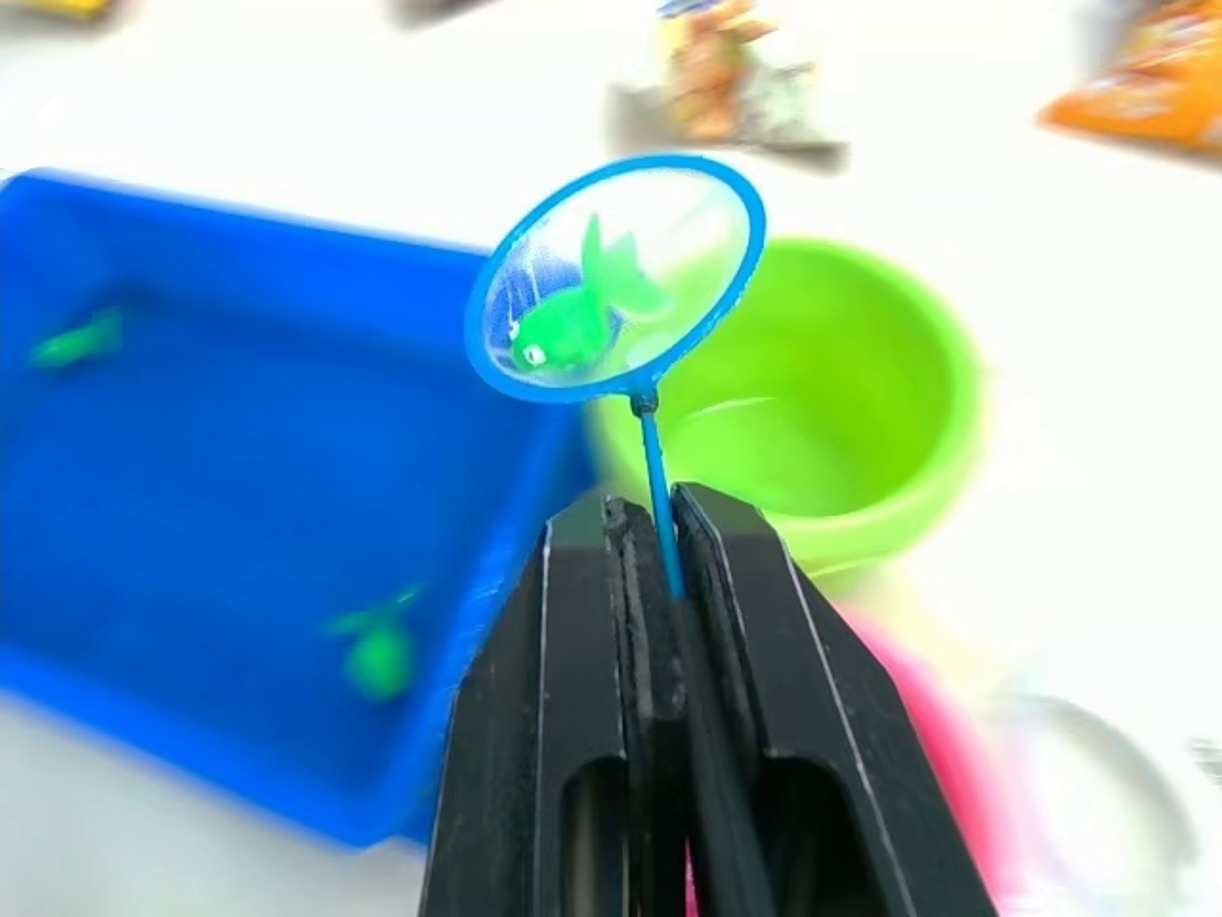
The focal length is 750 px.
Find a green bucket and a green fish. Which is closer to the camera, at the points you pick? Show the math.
Green bucket: at (816, 396), depth ≈ 27.4 cm
Green fish: at (562, 333), depth ≈ 16.8 cm
Compare the depths: 16.8 < 27.4
Closer to the camera: green fish
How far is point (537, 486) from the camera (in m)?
0.224
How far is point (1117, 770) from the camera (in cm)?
22.7
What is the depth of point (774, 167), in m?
0.402
